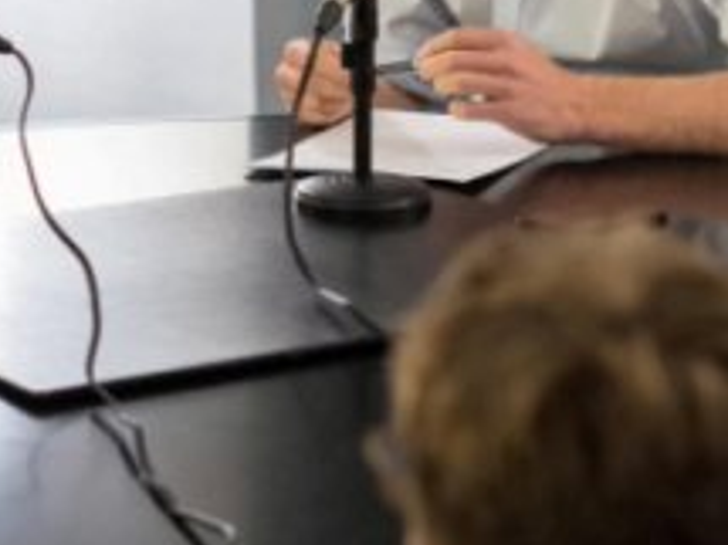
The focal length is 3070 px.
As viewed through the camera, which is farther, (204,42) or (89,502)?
(204,42)

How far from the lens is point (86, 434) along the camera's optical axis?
189 centimetres

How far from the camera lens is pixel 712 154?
2594 mm

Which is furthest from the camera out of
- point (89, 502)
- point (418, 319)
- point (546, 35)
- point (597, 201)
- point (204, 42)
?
point (204, 42)

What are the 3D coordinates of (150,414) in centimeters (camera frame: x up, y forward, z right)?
(-9, 193, -13)

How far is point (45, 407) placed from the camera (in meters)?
1.94

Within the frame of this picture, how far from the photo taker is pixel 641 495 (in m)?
1.05

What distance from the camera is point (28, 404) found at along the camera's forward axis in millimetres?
1945

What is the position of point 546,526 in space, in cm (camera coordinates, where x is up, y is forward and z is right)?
(-9, 105, 6)

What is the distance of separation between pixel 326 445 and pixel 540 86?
2.48ft

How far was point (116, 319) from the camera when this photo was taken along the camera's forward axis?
6.94 ft

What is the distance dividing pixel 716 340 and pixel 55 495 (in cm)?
79

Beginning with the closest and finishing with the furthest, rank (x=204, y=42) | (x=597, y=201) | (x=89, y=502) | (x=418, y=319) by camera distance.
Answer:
(x=418, y=319), (x=89, y=502), (x=597, y=201), (x=204, y=42)

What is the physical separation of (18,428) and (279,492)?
0.20 m

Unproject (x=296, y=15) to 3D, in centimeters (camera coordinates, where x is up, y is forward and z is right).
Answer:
(32, 383, -8)

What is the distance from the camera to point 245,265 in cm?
226

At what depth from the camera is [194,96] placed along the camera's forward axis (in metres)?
3.84

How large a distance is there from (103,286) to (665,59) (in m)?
0.91

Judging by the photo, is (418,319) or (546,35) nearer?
(418,319)

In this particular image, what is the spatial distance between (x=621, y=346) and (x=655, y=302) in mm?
22

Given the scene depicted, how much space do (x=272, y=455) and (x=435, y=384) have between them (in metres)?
0.79

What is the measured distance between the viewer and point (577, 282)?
106 cm
